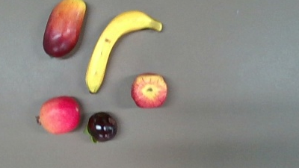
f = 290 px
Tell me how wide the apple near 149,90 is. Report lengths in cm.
6.6cm.

